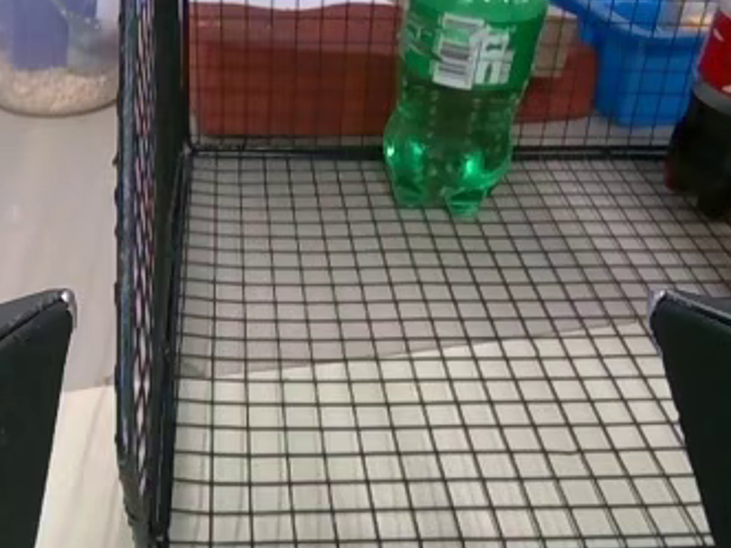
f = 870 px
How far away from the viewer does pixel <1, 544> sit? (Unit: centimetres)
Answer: 7.6 centimetres or so.
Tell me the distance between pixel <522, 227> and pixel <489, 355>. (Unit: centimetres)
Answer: About 10.2 centimetres, straight-line.
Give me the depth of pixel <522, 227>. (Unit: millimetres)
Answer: Looks like 428 millimetres.
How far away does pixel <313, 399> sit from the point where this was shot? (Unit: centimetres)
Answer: Close to 31.8 centimetres.
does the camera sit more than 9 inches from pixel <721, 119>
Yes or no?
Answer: Yes
